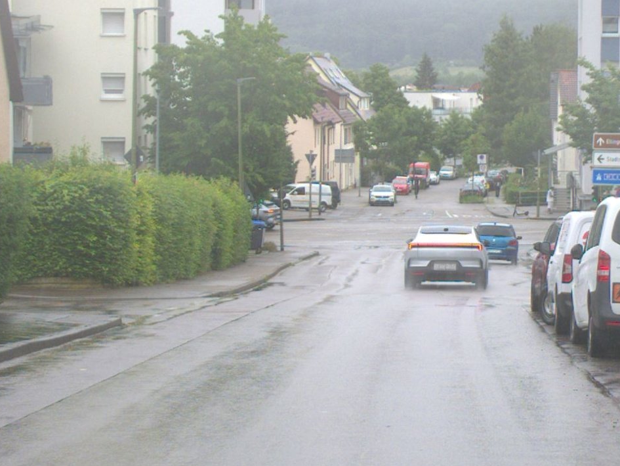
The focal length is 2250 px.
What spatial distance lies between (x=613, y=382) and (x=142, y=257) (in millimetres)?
23864

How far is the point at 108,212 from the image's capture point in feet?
155

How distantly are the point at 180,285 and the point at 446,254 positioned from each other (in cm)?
651

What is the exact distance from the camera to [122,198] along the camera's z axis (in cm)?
4765

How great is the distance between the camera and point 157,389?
2019 cm

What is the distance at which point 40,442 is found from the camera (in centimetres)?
1555

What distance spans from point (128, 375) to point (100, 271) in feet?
81.1

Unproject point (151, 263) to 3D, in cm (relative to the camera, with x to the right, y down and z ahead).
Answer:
(-347, 66, 4940)

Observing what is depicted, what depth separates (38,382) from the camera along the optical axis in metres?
21.5

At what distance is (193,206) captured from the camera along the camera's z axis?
5366 centimetres

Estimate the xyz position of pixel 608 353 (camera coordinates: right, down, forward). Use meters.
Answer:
(3.57, 1.44, 26.80)

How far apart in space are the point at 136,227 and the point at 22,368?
78.5 ft

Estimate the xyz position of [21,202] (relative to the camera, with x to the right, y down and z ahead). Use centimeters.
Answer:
(-410, -44, 3208)

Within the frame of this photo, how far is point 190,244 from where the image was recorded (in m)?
53.7

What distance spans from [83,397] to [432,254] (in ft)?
110

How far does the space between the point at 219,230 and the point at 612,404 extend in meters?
32.8

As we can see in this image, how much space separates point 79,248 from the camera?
47.0 m

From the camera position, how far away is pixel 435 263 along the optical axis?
174ft
